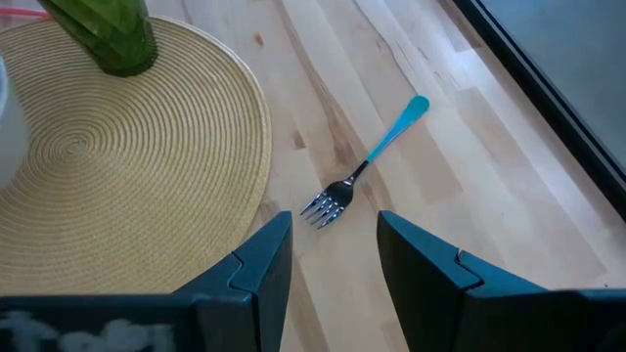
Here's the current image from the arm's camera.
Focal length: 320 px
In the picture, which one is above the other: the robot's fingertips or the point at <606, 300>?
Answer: The robot's fingertips
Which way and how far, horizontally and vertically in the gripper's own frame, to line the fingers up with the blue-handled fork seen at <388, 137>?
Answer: Right 6.9 cm, down 2.5 cm
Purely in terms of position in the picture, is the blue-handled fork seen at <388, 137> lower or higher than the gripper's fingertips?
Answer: Higher
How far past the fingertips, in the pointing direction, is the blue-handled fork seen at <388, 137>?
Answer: Around 22.8 cm
